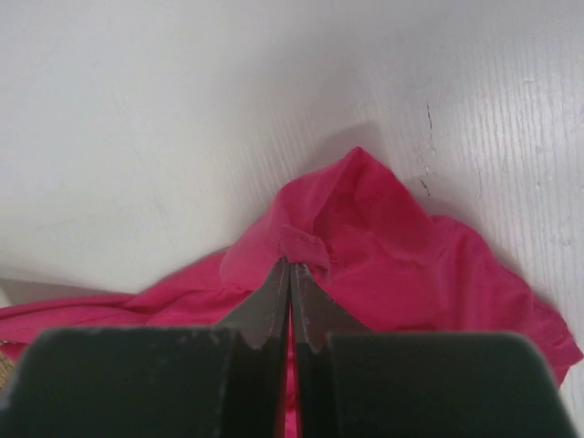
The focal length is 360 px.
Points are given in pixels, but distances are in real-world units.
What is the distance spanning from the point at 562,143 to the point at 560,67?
38 millimetres

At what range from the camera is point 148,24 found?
0.811 feet

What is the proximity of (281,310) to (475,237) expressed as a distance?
0.538ft

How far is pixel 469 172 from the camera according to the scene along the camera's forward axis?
20.9cm

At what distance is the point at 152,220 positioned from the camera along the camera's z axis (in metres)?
0.317

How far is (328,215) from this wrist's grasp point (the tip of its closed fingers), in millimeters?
77

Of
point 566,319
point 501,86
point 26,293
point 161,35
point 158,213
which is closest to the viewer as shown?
point 501,86

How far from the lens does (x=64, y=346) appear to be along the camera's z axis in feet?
0.105

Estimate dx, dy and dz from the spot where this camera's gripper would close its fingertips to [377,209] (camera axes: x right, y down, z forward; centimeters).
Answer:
(5.3, -2.4, 7.3)

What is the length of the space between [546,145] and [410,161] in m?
0.070

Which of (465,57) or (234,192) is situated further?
(234,192)

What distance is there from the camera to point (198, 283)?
323mm

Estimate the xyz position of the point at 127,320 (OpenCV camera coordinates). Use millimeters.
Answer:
(-179, 108, 373)

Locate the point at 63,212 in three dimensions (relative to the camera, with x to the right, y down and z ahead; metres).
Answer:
(-0.237, -0.007, 0.359)

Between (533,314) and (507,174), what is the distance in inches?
3.44

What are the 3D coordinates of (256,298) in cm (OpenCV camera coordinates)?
(-1.1, 2.2, 9.8)

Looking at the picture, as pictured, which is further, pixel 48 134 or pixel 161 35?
pixel 48 134

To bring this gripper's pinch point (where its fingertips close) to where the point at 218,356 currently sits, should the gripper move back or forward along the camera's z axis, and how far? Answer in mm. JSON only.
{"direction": "back", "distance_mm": 118}

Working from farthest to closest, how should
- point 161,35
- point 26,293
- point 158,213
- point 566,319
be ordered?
point 26,293 > point 158,213 > point 161,35 > point 566,319

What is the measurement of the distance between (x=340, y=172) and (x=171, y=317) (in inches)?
9.41

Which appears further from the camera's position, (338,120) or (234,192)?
(234,192)

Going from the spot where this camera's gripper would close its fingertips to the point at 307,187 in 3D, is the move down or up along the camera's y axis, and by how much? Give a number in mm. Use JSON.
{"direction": "up", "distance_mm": 35}

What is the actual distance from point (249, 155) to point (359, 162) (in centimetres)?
8.3

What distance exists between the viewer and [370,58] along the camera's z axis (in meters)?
0.205

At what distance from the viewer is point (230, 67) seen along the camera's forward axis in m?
0.237

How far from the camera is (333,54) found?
0.211 metres

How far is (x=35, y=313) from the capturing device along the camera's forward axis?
0.414 metres
